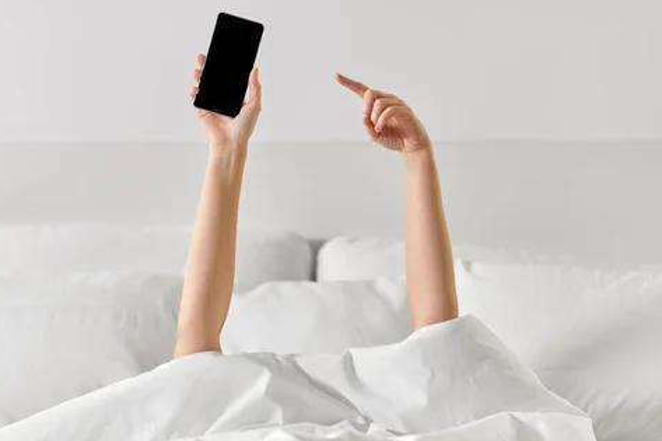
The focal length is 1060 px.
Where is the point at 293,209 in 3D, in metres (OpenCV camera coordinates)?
(-0.09, -0.03, 2.58)

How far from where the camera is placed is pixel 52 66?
2755 millimetres

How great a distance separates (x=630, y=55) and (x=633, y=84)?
0.23 feet

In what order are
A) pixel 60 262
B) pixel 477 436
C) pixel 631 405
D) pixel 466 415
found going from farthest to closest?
pixel 60 262 > pixel 631 405 > pixel 466 415 > pixel 477 436

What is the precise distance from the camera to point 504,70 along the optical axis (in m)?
2.56

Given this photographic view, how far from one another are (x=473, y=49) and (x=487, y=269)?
628 millimetres

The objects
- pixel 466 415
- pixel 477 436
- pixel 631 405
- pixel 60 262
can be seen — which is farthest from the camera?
pixel 60 262

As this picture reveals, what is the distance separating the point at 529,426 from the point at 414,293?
585mm

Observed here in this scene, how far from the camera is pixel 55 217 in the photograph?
105 inches

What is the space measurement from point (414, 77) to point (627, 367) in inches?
36.5

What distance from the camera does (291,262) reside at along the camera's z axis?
97.2 inches

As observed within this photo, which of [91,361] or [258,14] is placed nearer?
[91,361]

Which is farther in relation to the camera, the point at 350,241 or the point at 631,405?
the point at 350,241

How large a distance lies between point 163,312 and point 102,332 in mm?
135

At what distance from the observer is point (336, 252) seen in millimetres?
2447

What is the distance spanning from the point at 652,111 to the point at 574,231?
345mm

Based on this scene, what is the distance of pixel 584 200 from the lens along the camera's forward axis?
2.44m

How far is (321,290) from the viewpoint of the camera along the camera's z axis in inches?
87.7

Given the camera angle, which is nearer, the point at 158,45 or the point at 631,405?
the point at 631,405

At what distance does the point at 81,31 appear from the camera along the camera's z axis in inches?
108

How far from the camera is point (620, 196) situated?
7.96ft

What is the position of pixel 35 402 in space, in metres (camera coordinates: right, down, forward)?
(-0.58, 0.36, 2.07)

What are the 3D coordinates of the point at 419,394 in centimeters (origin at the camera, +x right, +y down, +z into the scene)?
(14, 27, 165)
